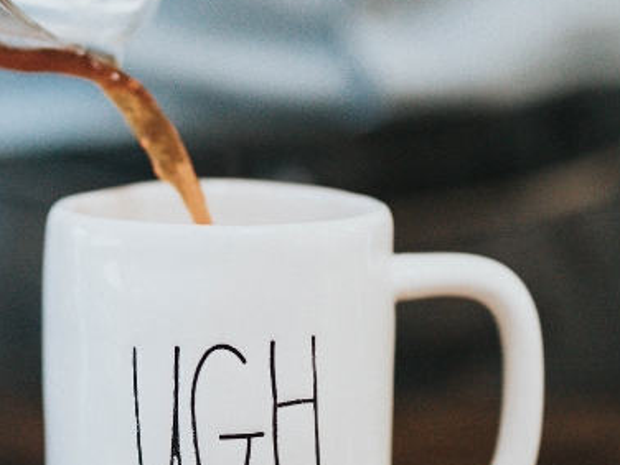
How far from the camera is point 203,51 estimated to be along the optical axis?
905mm

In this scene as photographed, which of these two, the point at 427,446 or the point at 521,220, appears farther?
the point at 521,220

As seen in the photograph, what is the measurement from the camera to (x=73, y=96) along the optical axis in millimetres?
905

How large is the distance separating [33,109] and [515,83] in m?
0.33

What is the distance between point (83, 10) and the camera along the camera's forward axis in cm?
50

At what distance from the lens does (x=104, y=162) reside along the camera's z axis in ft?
3.04

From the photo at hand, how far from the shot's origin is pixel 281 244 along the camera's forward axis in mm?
468

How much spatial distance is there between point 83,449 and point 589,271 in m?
0.62

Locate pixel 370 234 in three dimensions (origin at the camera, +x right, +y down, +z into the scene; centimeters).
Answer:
(2, 0, 50)

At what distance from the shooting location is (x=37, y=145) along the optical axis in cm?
92

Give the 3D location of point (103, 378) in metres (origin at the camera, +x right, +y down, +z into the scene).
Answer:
(-0.07, 0.05, 0.48)

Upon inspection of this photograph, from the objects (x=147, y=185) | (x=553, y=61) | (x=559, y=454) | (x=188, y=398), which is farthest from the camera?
(x=553, y=61)

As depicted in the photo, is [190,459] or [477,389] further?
[477,389]

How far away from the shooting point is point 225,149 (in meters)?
0.93

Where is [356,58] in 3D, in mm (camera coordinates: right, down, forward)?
(30, -116, 917)

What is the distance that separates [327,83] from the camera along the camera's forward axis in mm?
927

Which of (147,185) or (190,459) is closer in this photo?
(190,459)

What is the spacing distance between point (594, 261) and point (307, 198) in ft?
1.71

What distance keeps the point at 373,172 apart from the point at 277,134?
0.07 m

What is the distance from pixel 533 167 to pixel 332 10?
0.62ft

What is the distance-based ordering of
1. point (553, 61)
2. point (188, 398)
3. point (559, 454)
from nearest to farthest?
point (188, 398)
point (559, 454)
point (553, 61)

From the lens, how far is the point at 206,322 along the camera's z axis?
0.47 meters

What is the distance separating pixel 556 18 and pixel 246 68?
8.5 inches
